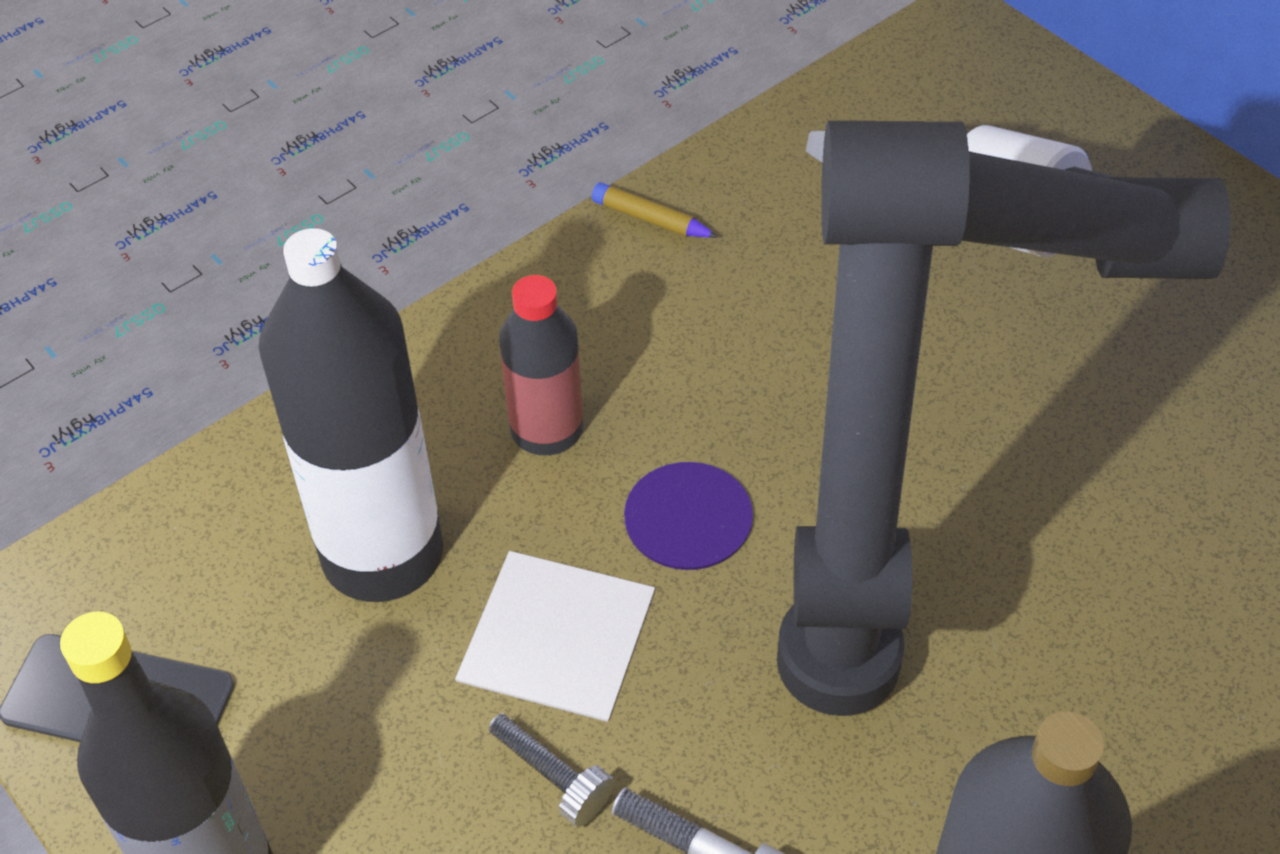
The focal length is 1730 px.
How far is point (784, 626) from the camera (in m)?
1.157
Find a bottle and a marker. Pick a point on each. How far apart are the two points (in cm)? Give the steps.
Bottle: pixel (351, 425), depth ~ 105.7 cm
Marker: pixel (649, 211), depth ~ 142.3 cm
Gap in the image plane ~ 25.4 cm
Depth gap = 142.3 - 105.7 = 36.6 cm
Straight-line distance = sqrt(gap in the image plane**2 + depth gap**2) = sqrt(25.4**2 + 36.6**2) = 44.6 cm
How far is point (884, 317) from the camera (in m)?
0.922
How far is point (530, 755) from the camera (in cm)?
111.3
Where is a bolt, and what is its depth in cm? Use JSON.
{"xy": [675, 827], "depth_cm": 107.8}
